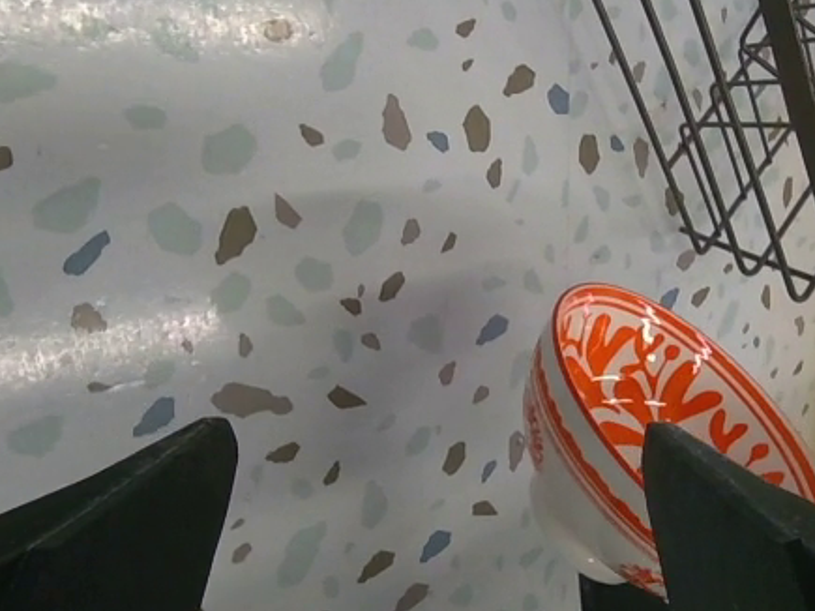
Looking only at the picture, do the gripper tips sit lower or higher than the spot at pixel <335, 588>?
Higher.
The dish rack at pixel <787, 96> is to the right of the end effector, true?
Yep.
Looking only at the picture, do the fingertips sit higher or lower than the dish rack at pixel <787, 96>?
Lower.
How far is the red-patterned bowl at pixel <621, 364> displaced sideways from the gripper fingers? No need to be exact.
Right 0.06 m.
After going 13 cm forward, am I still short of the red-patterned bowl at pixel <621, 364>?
Nope.
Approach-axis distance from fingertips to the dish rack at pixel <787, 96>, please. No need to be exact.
0.14 m.
